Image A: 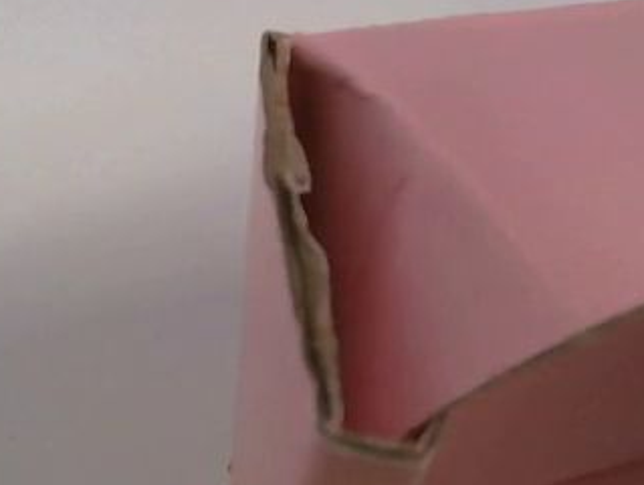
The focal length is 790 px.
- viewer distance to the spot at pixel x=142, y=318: 6.5 inches
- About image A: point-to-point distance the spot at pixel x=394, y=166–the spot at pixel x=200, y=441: 3.7 inches
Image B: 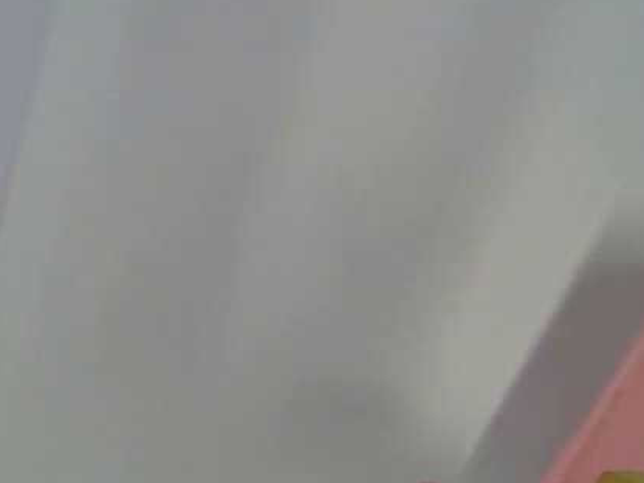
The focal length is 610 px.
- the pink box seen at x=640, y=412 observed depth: 9.3 inches
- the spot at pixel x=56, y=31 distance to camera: 16.9 inches
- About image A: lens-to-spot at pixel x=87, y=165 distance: 7.5 inches
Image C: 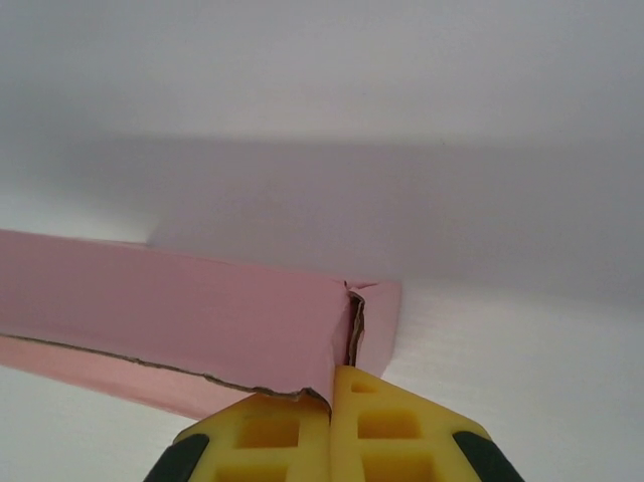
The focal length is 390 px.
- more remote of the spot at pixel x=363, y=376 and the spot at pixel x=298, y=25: the spot at pixel x=298, y=25
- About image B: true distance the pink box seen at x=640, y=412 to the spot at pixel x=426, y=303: 3.7 inches
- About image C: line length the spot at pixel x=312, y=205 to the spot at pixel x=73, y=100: 7.3 inches
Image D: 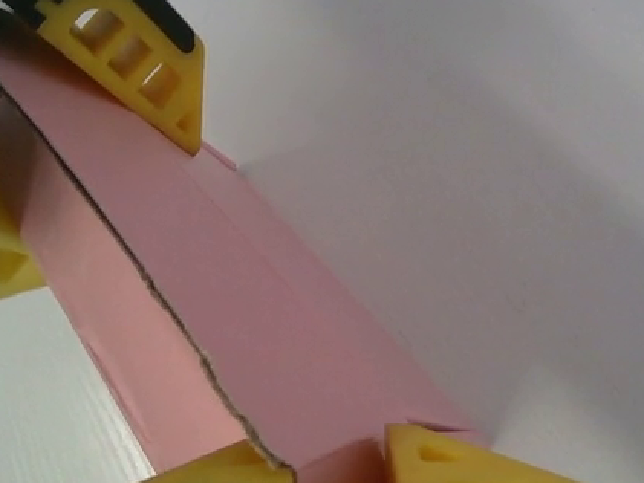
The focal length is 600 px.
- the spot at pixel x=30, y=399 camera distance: 9.9 inches
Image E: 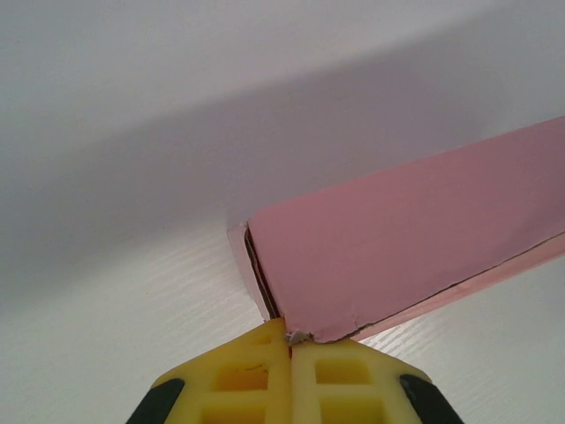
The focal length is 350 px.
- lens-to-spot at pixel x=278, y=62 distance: 7.9 inches
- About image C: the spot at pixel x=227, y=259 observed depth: 8.4 inches
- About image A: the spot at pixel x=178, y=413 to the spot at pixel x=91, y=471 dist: 0.8 inches
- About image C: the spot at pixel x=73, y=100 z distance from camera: 10.2 inches
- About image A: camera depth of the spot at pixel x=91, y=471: 5.5 inches
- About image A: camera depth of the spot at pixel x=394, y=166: 2.9 inches
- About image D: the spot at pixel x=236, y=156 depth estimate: 10.2 inches
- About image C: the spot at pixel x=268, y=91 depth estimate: 8.7 inches
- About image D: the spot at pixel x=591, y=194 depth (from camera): 7.9 inches
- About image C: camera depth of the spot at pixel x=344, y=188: 8.0 inches
